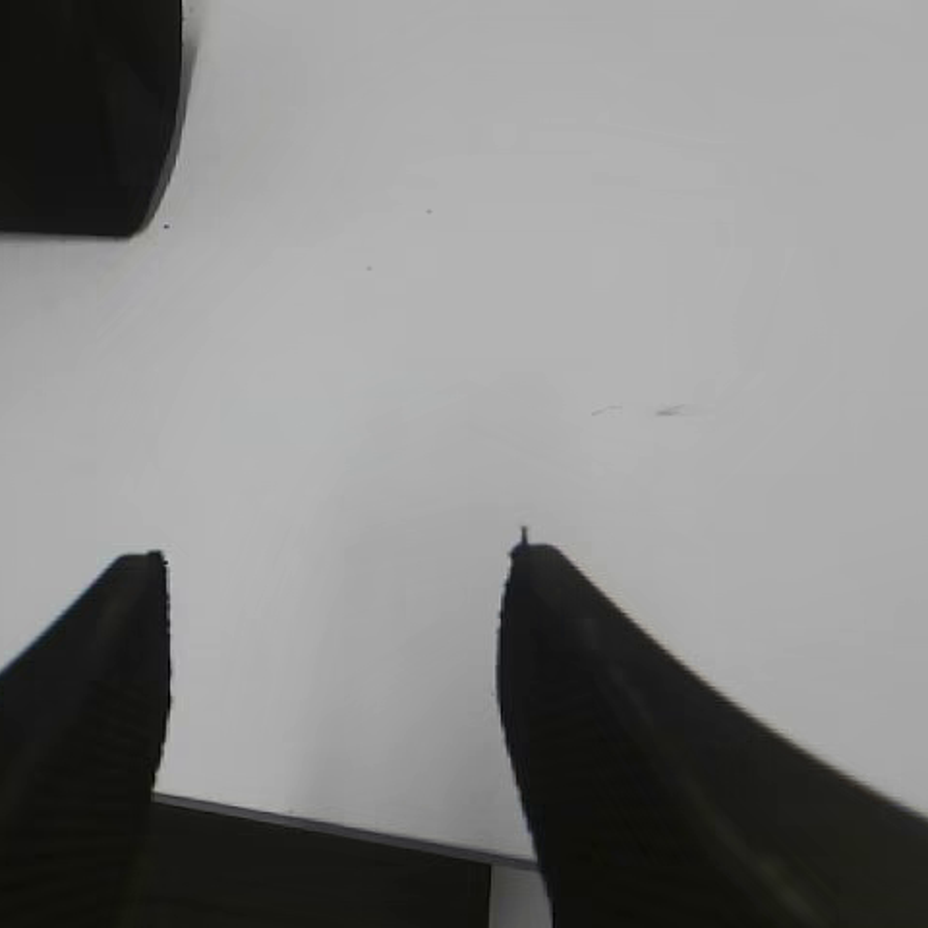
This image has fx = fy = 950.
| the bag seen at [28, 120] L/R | left |
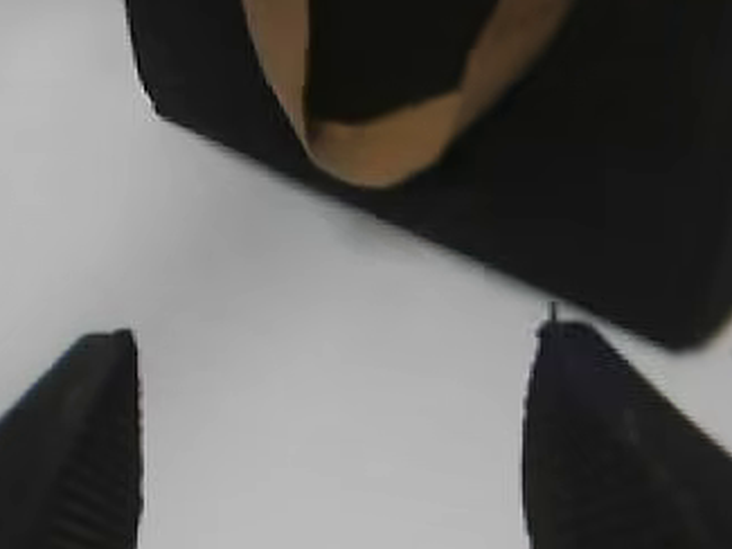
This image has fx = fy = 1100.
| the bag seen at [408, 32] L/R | right |
